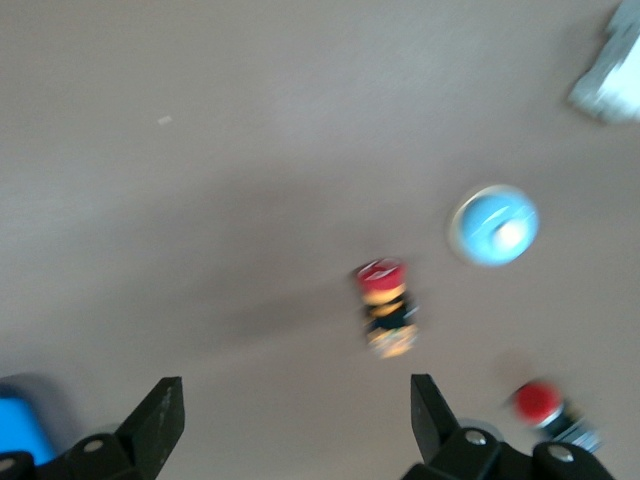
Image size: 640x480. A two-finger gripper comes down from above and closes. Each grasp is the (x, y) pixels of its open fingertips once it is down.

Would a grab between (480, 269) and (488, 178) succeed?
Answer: Yes

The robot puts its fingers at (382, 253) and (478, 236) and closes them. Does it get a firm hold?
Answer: No

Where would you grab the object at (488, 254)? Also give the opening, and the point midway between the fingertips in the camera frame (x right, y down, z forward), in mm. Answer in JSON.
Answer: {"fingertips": [[463, 265], [512, 182]], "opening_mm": 79, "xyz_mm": [138, -14, 321]}

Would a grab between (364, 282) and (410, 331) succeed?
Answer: No

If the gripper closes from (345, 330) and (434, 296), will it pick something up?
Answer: Yes

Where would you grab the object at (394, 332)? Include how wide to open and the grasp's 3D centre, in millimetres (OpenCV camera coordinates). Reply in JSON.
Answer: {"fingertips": [[354, 311], [421, 296]], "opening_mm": 60, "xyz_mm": [58, 55, 341]}

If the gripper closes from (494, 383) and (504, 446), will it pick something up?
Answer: No

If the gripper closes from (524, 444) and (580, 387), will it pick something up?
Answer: Yes

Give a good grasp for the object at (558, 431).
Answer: [[525, 433], [574, 395]]

